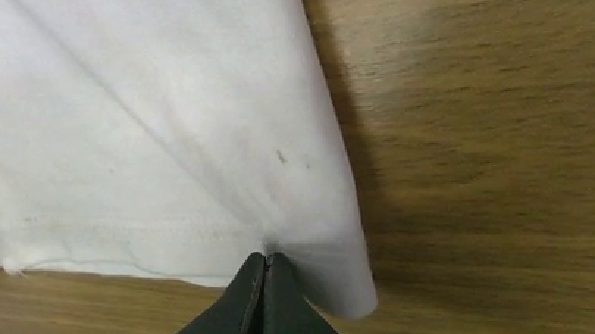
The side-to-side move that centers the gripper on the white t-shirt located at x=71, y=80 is 5 cm left.
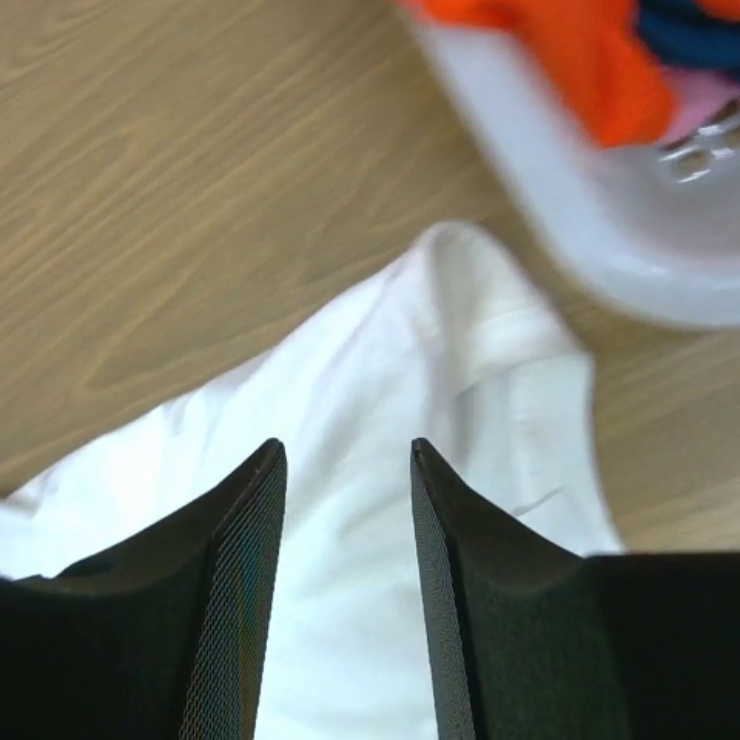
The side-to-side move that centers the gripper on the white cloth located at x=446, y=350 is 3 cm right.
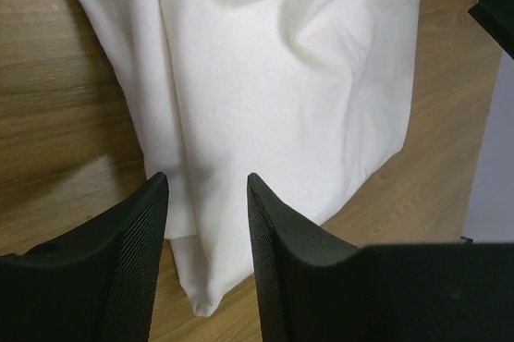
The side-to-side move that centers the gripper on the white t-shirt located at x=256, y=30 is 2 cm right.
